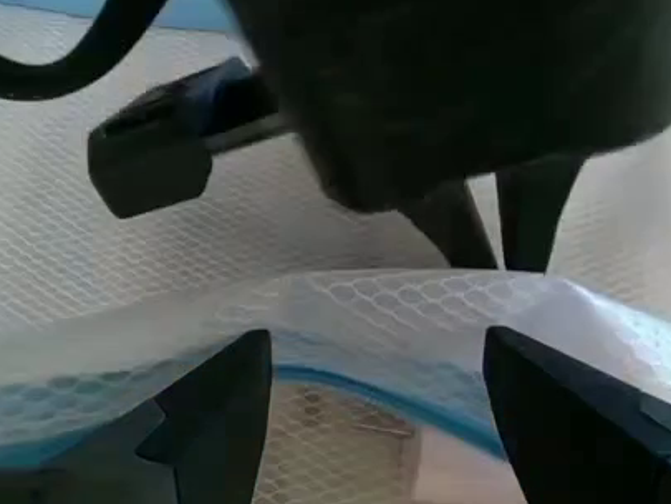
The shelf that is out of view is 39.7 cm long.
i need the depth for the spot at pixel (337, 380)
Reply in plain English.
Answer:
150 mm.
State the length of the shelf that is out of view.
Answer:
The shelf is 39.7 cm long.
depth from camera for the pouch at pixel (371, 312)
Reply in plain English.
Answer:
Around 135 mm.
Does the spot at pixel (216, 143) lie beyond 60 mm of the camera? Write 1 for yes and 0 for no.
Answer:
1
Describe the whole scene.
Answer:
A close-up view shows dark gripper parts at the lower edge and another dark, blurry mechanism overhead with two narrow tips pointing down. Between them is a translucent, whitish material with a honeycomb-like mesh pattern and a blue edge. More of the pale mesh pattern fills the background.
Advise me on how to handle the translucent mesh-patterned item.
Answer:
Grip its edge gently and lift slowly, since it looks thin and flexible and could snag.
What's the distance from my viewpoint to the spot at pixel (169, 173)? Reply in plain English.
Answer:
I'd estimate 134 mm.
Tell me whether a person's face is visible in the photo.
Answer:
No, there isn't one.
